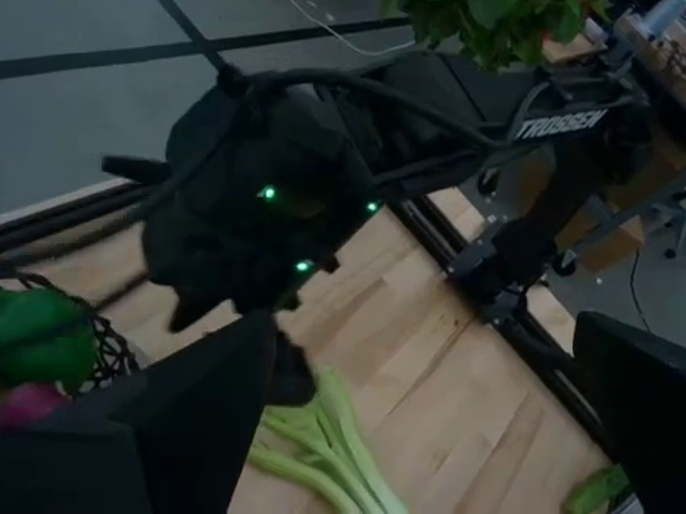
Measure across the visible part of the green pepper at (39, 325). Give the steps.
Real size ≈ 6.8 cm
Opposite edges: (39, 287), (39, 382)
Apparent size = 382 - 287 = 95 px
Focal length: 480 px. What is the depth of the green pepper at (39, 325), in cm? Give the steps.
Distance from the camera = focal length × real size / apparent size = 480 × 6.8 / 95 = 34.4 cm
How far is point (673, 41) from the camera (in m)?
2.081
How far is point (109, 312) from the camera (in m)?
0.482
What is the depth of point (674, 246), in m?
3.347
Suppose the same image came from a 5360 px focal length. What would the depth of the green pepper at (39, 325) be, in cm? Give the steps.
Distance from the camera = focal length × real size / apparent size = 5360 × 6.8 / 95 = 383.7 cm
